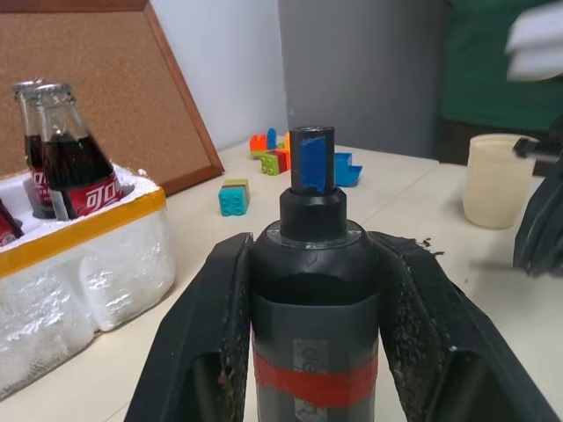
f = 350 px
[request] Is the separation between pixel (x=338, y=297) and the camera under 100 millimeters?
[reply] yes
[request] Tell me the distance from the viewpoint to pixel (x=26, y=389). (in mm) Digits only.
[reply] 237
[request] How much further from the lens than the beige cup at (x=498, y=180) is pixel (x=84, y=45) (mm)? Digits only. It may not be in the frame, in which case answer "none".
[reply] 136
